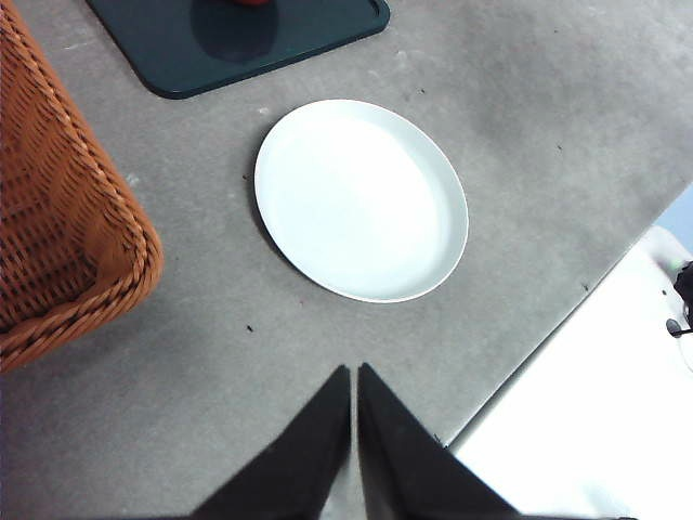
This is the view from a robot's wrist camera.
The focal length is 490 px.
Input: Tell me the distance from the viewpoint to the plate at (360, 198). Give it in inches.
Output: ~16.5 inches
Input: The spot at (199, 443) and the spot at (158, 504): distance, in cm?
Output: ~3.9 centimetres
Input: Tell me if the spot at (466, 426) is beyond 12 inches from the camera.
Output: Yes
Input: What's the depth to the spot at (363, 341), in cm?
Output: ~37.4 centimetres
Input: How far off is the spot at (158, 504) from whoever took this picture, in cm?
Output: ~29.0 centimetres
